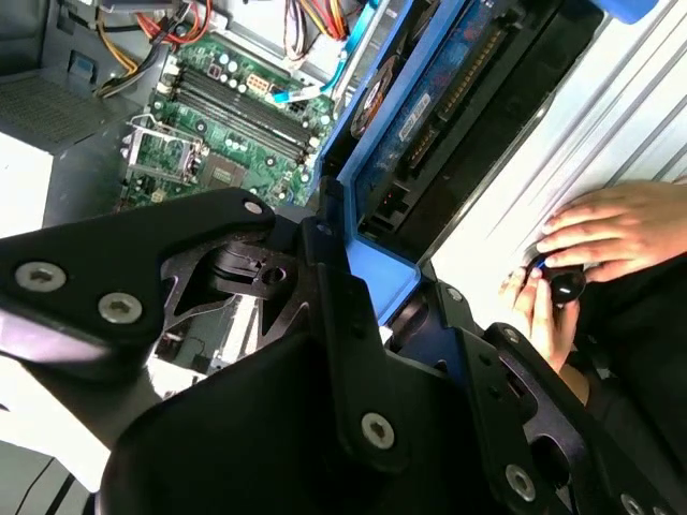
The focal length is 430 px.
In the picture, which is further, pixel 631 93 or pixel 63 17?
pixel 631 93

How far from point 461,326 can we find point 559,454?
37 mm

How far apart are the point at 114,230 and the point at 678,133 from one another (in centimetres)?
53.4

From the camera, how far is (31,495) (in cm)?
120.4

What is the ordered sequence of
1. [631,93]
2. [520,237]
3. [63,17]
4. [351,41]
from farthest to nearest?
[520,237]
[631,93]
[63,17]
[351,41]

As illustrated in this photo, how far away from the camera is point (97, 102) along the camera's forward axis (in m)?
0.382

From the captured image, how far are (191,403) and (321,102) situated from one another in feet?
1.247

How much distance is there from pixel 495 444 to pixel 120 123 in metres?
0.412

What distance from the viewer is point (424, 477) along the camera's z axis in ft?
0.226

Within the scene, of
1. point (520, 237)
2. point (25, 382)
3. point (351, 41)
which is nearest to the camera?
point (25, 382)

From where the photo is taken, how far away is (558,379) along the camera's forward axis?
109mm

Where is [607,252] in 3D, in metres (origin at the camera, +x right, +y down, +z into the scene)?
(0.273, -0.003, 0.434)

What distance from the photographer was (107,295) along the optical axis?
0.068 m

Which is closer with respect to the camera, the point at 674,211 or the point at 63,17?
the point at 63,17

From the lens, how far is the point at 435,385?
90 millimetres

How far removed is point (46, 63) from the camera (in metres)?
0.400

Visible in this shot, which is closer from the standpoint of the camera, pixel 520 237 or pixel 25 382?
pixel 25 382

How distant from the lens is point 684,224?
433 millimetres

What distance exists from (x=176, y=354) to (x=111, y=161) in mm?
190

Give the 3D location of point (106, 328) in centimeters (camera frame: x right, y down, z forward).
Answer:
(-3.5, 1.1, 6.3)

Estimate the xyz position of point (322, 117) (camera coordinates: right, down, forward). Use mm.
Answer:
(-19, -132, 405)

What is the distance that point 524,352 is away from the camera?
0.376 feet
